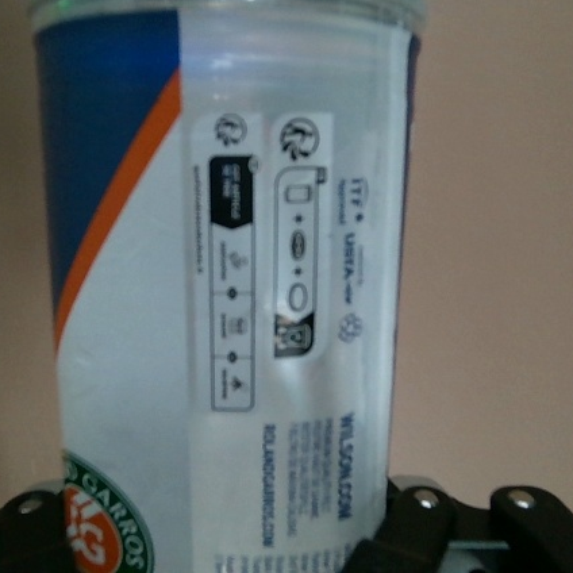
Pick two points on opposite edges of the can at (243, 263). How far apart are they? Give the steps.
True size ≈ 6.6 cm
Edge pixels: (50, 263), (399, 263)
Size in the image = 399 - 50 = 349 px
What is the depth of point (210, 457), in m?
0.09
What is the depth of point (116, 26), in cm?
8.3
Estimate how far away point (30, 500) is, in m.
0.11
